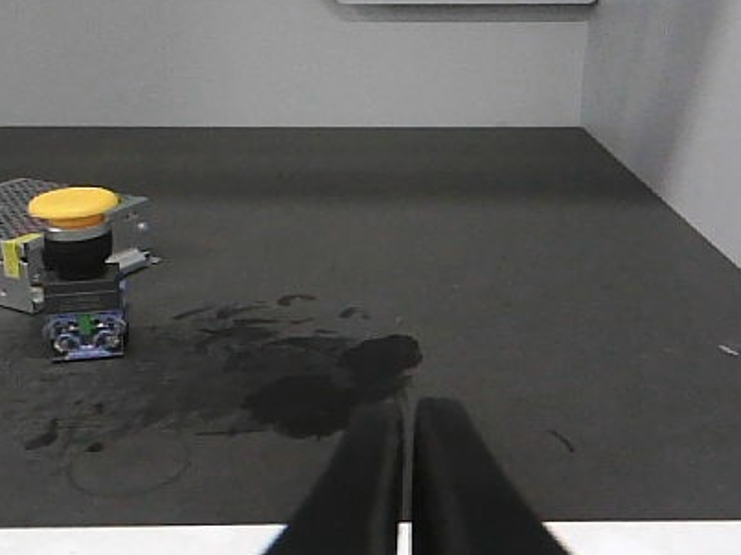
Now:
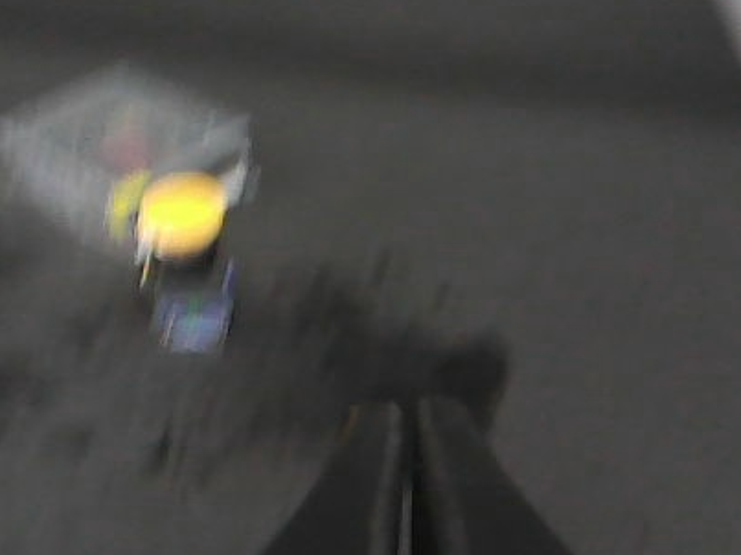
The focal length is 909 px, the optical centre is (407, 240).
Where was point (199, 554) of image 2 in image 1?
[89, 505]
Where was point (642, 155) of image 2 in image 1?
[531, 221]
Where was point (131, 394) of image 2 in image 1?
[16, 402]
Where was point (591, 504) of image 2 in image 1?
[516, 432]
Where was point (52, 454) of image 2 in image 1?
out of view
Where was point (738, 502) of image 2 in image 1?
[665, 417]
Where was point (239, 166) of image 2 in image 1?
[136, 247]
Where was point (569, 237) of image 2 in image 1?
[469, 272]
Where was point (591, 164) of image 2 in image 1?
[484, 229]
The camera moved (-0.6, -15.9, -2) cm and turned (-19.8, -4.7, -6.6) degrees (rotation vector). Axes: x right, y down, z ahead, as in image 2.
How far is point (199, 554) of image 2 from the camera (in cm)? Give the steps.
Same point in image 1: (89, 505)
Lens distortion: small
Without the rotation = (89, 505) rotated by (19.8, 4.7, 6.6) degrees = (171, 150)
Disparity in y = 150 - 554 = -404 px
Pixels from centre = 150 - 240 = -90 px
Depth = (focal length · move down - pixels from centre · move ahead) / disparity = (909 · (-15.9) - (-90) · (-2)) / (-404) = (-14453.1 - 180) / (-404) = -14633.1 / (-404) = 36.2 cm
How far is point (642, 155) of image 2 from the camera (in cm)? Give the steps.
Same point in image 1: (531, 221)
Lens distortion: small
Without the rotation = (531, 221) rotated by (19.8, 4.7, 6.6) degrees = (641, -90)
Disparity in y = -90 - 155 = -245 px
Pixels from centre = -90 - 240 = -330 px
Depth = (focal length · move down - pixels from centre · move ahead) / disparity = (909 · (-15.9) - (-330) · (-2)) / (-245) = (-14453.1 - 660) / (-245) = -15113.1 / (-245) = 61.7 cm
